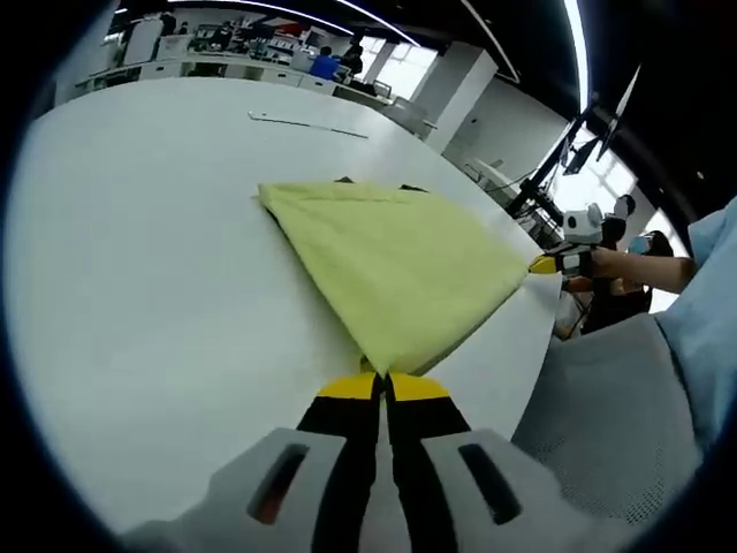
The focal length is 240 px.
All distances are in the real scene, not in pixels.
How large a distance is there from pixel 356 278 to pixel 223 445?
140 mm

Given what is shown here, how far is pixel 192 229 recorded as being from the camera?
0.472ft

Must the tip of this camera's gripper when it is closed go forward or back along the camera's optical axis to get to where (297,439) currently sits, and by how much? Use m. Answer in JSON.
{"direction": "back", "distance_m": 0.066}

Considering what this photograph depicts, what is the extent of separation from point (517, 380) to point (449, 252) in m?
0.16

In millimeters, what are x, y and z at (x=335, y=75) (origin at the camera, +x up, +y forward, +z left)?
(2095, 1968, 488)

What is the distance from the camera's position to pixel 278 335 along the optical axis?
0.13m

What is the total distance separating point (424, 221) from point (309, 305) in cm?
20.1

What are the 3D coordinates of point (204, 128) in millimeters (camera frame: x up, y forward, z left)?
(216, 250, 271)

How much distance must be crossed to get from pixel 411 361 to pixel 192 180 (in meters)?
0.26

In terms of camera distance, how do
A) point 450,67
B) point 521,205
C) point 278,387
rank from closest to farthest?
point 278,387
point 521,205
point 450,67

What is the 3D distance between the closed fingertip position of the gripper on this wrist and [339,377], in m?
0.03

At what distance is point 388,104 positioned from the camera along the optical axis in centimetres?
247.7

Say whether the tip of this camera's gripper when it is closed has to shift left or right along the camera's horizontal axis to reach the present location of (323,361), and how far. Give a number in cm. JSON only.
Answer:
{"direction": "left", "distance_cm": 3.2}

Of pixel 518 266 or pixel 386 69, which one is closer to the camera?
pixel 518 266

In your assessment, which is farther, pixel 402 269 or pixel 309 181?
pixel 309 181

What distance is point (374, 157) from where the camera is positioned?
0.44 m

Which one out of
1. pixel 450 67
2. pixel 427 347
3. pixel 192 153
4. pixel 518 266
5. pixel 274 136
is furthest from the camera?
pixel 450 67

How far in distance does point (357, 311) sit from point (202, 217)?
0.15 meters

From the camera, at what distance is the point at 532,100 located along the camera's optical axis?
10.845ft

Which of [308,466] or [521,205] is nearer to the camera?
[308,466]

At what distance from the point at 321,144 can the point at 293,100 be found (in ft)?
1.19

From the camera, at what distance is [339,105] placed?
759 mm

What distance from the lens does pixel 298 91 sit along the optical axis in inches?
27.69

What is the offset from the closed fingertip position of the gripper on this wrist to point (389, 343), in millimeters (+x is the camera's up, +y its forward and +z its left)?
(4, 23, -8)

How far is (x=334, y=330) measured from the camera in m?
0.15

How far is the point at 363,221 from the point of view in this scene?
9.30 inches

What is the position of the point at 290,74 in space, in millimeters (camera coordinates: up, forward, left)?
(1786, 1567, 824)
